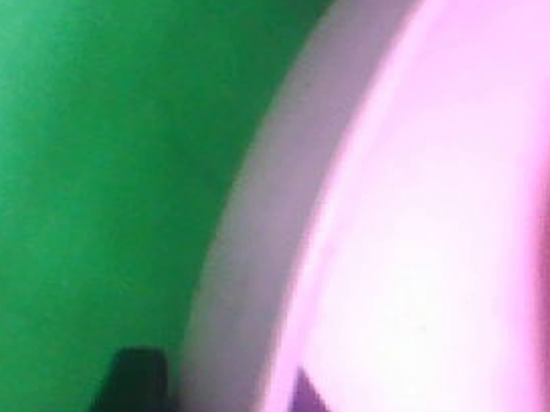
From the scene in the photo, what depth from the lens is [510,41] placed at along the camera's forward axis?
155 millimetres

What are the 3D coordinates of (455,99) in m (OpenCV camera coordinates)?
(0.026, -0.016, 0.150)

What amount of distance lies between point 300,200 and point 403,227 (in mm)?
51

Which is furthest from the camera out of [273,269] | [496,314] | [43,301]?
[43,301]

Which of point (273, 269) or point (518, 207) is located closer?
point (273, 269)

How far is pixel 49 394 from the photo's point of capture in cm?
20.7

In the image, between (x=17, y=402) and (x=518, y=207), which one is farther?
(x=17, y=402)

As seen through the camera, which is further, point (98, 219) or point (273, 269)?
point (98, 219)

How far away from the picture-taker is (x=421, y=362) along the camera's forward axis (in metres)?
0.154

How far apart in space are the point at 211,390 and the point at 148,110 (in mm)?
113

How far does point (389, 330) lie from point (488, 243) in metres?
0.026

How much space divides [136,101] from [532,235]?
81mm

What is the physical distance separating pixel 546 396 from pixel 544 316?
0.045 feet

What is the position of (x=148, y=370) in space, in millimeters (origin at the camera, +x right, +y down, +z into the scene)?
(-14, 18, 111)

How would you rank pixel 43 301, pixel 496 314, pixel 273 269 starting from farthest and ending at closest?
pixel 43 301 > pixel 496 314 > pixel 273 269

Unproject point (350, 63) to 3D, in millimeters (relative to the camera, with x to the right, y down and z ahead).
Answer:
(8, -15, 105)

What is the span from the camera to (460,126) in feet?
0.500

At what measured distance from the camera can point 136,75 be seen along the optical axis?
7.88 inches

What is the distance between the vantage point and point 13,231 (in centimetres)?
19.2

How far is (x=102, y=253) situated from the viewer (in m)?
0.206

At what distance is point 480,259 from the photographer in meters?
0.162

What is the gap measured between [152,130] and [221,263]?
10.4 centimetres

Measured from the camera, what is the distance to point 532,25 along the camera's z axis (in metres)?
0.158
